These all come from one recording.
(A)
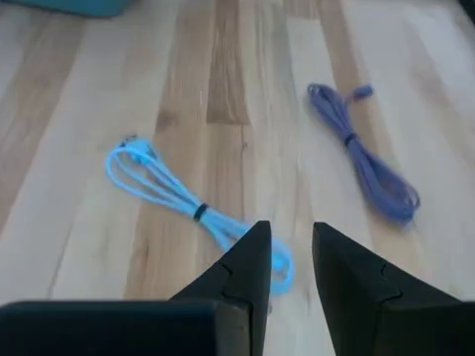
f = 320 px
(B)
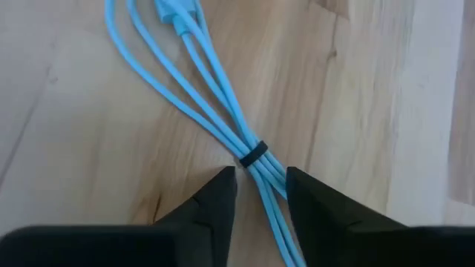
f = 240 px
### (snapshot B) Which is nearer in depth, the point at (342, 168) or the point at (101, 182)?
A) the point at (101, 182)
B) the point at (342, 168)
A

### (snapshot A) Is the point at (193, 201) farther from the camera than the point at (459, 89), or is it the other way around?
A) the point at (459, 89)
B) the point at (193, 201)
A

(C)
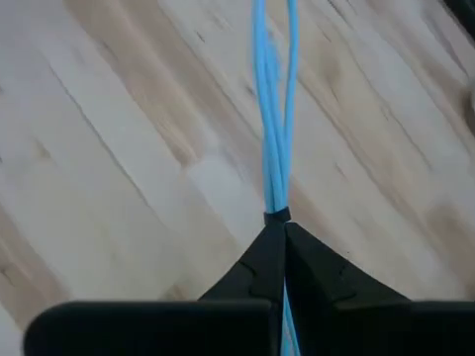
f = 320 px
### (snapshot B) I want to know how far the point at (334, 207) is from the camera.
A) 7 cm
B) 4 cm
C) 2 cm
A

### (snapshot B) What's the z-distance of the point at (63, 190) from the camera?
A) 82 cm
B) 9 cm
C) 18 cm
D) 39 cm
B

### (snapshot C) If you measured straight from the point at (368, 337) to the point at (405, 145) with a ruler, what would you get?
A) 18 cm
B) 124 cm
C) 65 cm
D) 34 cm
D

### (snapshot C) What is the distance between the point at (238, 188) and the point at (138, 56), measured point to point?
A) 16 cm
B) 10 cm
A

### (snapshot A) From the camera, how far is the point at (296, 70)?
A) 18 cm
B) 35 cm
B

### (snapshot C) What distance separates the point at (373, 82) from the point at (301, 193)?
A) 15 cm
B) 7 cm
A

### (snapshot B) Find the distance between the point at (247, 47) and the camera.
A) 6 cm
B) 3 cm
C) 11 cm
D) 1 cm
C

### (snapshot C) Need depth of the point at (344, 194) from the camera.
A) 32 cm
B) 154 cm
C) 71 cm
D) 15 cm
A

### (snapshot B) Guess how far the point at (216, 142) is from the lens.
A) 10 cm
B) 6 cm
A

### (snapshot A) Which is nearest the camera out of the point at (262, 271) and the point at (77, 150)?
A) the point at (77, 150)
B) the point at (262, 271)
B

